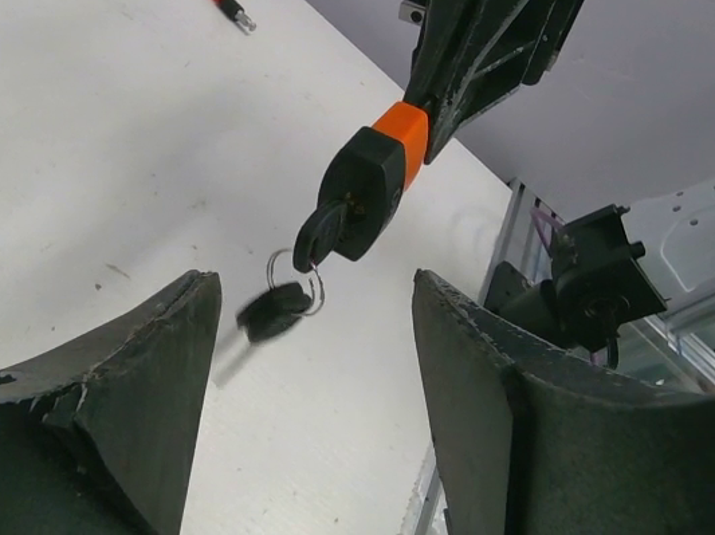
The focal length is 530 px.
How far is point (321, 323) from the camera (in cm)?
37.9
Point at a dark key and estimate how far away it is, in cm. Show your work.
Location: (268, 314)
Edges: (262, 293), (287, 330)
Size in pixels = sqrt((287 - 262)**2 + (330 - 293)**2) = 45 px
Real size ~ 3.0 cm
Distance = focal length * real size / size in pixels = 530 * 3.0 / 45 = 35.3 cm
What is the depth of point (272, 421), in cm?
31.2
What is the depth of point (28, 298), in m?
0.277
